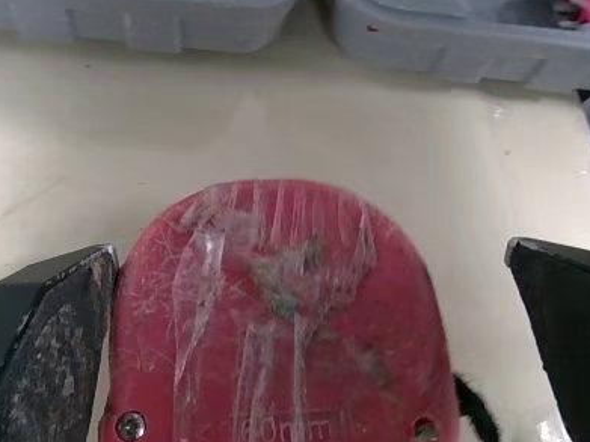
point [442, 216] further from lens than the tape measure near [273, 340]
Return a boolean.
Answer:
True
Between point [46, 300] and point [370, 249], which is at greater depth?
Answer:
The more distant is point [370, 249].
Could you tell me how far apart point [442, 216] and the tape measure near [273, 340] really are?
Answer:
Around 55 millimeters, point to point.
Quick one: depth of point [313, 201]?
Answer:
Depth: 105 millimeters.
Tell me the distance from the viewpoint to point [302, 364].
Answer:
Roughly 91 millimeters.
